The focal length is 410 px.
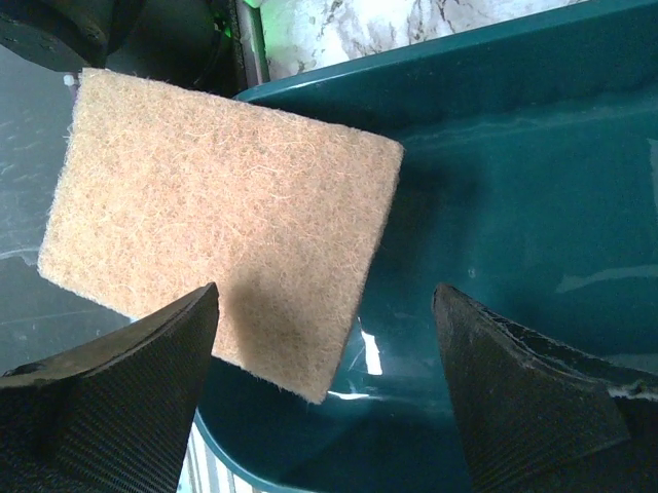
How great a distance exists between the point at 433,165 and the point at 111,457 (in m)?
0.171

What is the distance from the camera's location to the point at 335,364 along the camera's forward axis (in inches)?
5.72

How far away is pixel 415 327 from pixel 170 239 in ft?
0.395

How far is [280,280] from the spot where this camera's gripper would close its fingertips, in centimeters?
1.5

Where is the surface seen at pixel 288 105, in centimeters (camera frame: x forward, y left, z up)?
(16.6, 1.8, 5.9)

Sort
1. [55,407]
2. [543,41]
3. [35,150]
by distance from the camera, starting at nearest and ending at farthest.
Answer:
[55,407] < [543,41] < [35,150]

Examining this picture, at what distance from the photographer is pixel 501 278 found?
18.4 cm

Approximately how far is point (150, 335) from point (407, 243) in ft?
0.441

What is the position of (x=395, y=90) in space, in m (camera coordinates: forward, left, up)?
(0.158, -0.025, 0.062)

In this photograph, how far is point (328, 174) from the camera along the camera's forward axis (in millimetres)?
145

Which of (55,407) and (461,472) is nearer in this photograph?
(55,407)

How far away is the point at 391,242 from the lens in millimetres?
204

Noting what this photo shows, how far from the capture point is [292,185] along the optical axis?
0.149 metres

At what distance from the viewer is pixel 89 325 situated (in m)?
0.287

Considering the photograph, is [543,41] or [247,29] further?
[247,29]

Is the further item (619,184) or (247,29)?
(247,29)

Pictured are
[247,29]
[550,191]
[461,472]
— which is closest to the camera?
[461,472]

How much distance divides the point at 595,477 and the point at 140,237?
166 mm

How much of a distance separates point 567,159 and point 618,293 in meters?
0.060

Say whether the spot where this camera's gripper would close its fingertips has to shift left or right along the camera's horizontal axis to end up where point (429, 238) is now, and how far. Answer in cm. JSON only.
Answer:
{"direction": "right", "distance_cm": 5.3}

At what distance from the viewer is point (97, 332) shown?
28.4 cm

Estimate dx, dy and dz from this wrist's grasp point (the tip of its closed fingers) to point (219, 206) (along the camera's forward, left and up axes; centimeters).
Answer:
(0.9, 3.8, 3.4)

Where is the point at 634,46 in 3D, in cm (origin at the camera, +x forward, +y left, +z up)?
(13.0, -9.8, 6.6)

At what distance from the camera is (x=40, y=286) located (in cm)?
30.6

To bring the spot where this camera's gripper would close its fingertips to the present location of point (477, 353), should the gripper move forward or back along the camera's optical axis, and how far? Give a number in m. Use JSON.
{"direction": "back", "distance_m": 0.047}

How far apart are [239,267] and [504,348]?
10.1cm

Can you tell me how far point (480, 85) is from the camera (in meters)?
0.154
